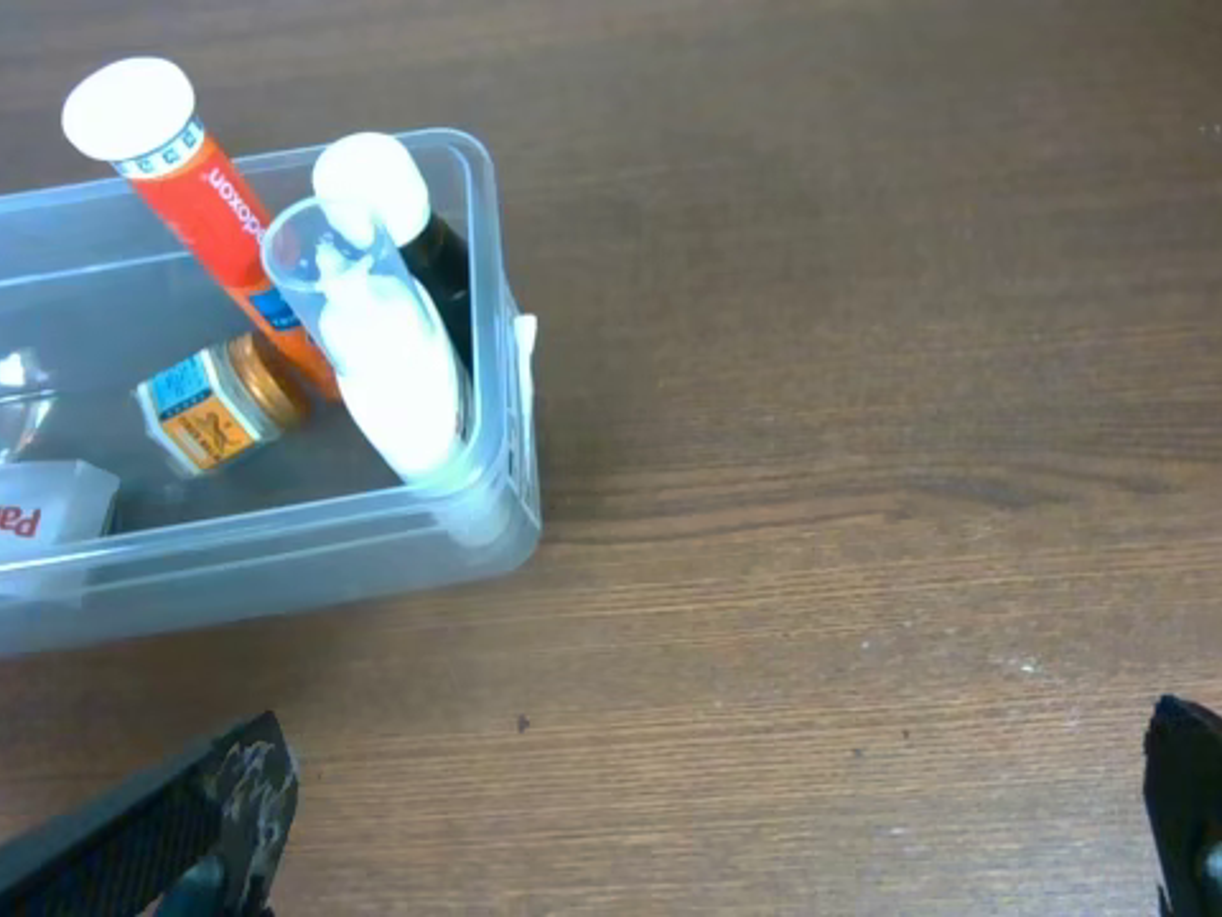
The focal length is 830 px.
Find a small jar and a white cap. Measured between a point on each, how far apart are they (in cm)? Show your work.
Small jar: pixel (225, 398), depth ≈ 29.9 cm
White cap: pixel (128, 105), depth ≈ 22.8 cm
Gap across the image ≈ 7.8 cm
Depth gap = 29.9 - 22.8 = 7.1 cm
Straight-line distance = √(gap across the image² + depth gap²) = √(7.8² + 7.1²) = 10.5 cm
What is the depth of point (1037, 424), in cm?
32.3
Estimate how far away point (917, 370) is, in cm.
33.6
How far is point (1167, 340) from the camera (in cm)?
33.4
